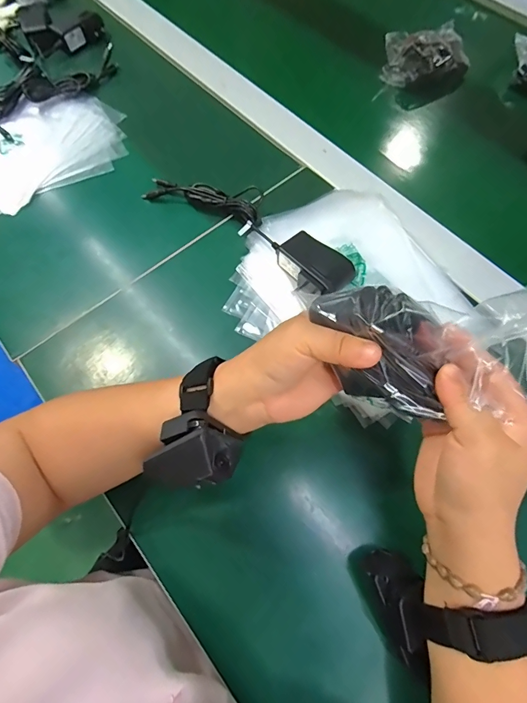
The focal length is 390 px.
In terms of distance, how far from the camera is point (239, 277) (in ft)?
1.395

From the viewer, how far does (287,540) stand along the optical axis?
12.72 inches

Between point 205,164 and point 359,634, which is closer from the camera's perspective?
point 359,634

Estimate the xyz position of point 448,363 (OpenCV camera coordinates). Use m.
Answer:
(0.112, 0.008, 0.233)

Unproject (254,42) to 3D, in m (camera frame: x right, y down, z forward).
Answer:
(-0.026, -0.977, 1.264)

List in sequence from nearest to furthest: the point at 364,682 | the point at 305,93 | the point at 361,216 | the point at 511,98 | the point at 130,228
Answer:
the point at 364,682 → the point at 361,216 → the point at 130,228 → the point at 511,98 → the point at 305,93

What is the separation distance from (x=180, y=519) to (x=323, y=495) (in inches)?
5.08

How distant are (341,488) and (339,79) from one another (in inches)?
56.09

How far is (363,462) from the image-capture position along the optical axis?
0.384 m

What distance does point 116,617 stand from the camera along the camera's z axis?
8.46 inches

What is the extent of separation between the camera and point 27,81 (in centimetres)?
54.6

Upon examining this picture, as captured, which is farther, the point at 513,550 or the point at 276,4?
the point at 276,4

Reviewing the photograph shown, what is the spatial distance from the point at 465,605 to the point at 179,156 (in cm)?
58.9

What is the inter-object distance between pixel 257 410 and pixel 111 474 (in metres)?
0.133

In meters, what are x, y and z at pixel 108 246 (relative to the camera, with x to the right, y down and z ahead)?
(-0.182, -0.122, 0.463)

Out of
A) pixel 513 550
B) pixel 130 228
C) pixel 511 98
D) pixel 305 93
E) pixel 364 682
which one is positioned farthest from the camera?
pixel 305 93

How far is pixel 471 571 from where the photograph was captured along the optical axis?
8.40 inches

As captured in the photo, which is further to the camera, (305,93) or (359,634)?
(305,93)

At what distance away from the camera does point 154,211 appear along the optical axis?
477 mm

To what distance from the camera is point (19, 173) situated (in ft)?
1.643

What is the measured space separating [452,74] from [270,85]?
1.018 m

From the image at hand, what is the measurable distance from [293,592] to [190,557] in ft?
0.292

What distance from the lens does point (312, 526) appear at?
0.328m
